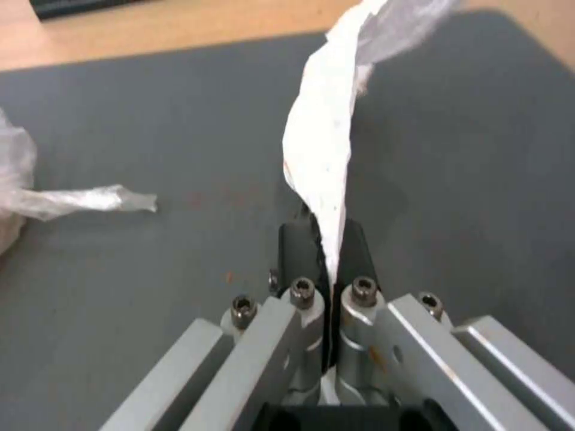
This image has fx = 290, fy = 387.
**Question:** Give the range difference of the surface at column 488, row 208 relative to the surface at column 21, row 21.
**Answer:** -0.169 meters

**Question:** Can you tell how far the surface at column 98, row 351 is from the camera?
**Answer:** 0.119 meters

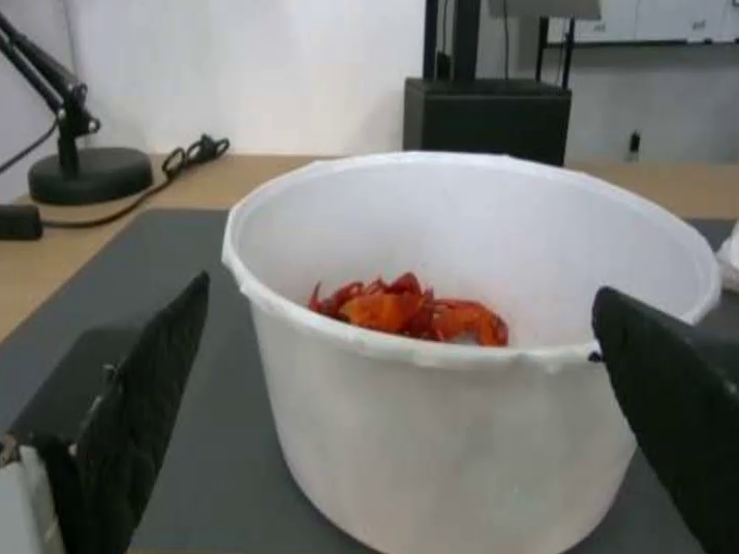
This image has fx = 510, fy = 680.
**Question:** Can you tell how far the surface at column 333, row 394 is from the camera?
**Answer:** 0.188 meters

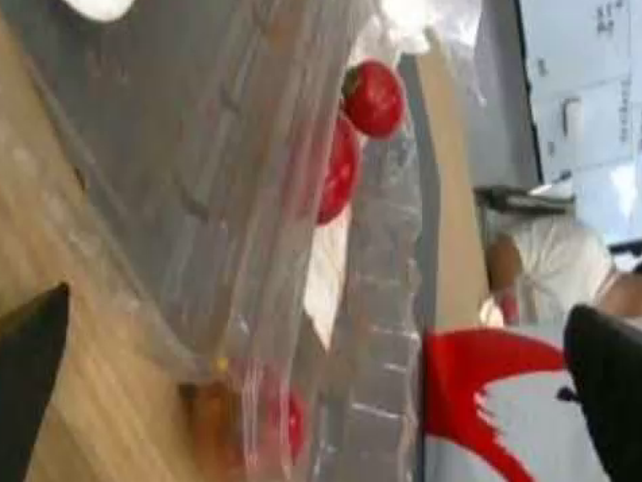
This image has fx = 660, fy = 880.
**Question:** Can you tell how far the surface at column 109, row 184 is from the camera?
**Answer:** 0.132 meters

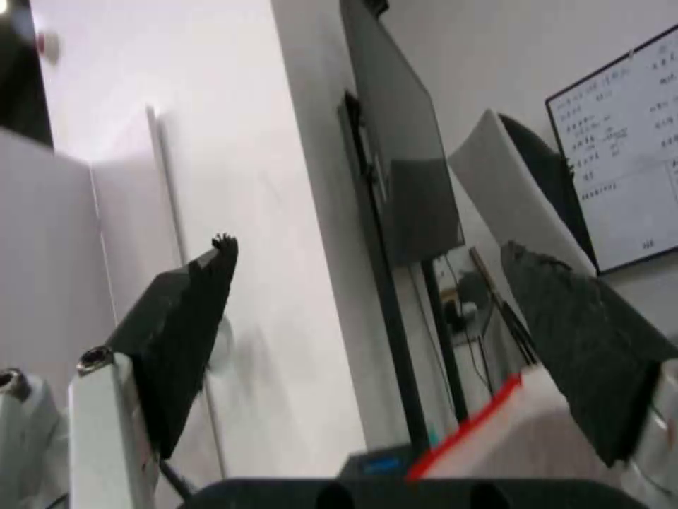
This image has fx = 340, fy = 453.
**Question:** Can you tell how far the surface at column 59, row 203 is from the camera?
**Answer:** 1.172 meters

